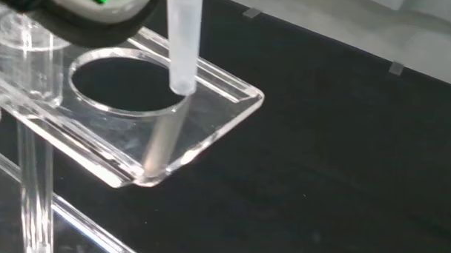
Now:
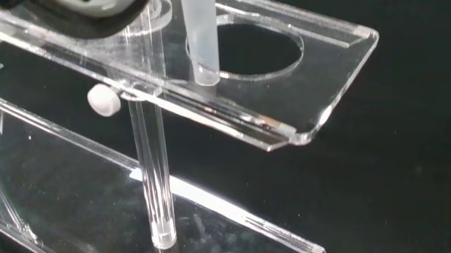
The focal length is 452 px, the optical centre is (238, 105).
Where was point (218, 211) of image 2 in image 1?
[103, 246]
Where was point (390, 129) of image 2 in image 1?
[300, 192]
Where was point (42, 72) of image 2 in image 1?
out of view
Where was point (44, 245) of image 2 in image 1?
out of view
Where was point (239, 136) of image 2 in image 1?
[90, 168]
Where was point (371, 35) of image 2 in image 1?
[258, 96]
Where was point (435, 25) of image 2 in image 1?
[367, 102]
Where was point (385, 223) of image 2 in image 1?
out of view
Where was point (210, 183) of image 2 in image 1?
[106, 215]
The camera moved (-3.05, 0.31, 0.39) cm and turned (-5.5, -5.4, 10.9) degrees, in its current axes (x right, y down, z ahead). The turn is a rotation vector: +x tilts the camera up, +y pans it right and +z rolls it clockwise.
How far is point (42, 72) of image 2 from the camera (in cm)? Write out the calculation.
Match in image 1: out of view, so can't triangulate
Estimated depth ≈ 47.2 cm
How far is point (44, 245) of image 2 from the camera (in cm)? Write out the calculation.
Match in image 1: out of view, so can't triangulate
Estimated depth ≈ 31.2 cm
